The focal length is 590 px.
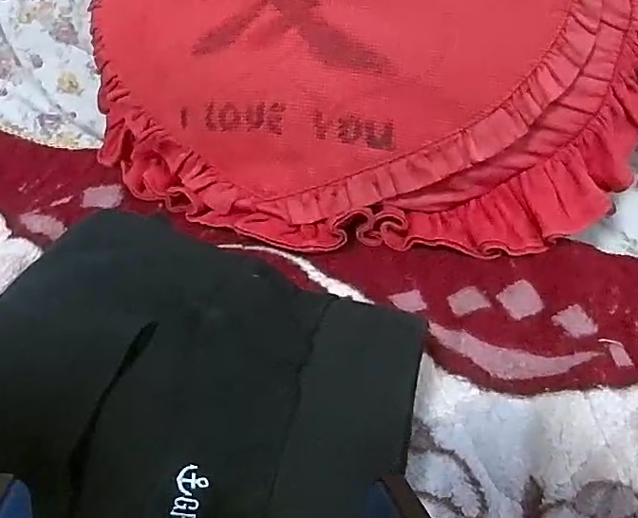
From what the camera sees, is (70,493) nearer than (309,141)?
Yes

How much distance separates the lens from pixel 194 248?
230mm

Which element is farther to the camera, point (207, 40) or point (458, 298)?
point (207, 40)

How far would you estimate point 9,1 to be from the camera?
20.04 inches

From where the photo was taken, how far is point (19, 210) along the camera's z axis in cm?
37.8

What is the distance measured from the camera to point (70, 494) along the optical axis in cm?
15.8

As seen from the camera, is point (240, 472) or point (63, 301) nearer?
point (240, 472)

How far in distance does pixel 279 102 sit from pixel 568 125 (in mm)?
166

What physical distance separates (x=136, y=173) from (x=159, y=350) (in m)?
0.214

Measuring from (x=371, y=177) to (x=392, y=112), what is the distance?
0.126ft

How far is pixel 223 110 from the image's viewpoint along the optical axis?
333mm

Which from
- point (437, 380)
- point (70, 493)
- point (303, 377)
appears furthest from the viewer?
point (437, 380)

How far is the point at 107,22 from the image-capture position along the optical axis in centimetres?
37.7

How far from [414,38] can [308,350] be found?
194mm

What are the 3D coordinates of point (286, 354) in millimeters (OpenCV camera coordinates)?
(-11, 32, 197)

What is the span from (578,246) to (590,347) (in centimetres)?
9.0

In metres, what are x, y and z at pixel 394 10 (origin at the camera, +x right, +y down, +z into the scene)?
(0.047, -0.138, 0.306)

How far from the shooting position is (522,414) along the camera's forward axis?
224mm

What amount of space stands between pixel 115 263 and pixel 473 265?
0.595 feet

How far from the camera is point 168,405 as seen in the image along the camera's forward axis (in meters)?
0.180

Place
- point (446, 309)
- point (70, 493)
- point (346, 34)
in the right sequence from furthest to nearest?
point (346, 34) > point (446, 309) > point (70, 493)

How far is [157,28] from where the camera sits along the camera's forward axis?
34.8cm

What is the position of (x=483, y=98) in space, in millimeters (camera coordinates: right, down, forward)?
(92, -88, 303)
